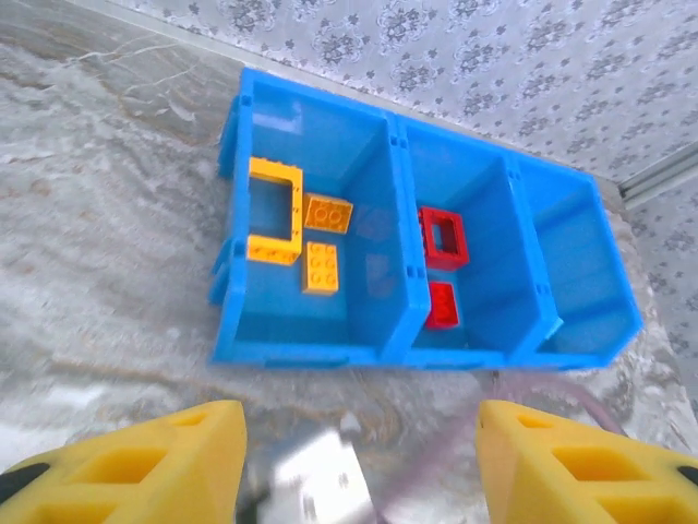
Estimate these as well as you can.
**Question:** What's the horizontal offset of the bin @ 316,352 from the tool tip in this view? Roughly is fine.
**Answer:** Left: 3 centimeters

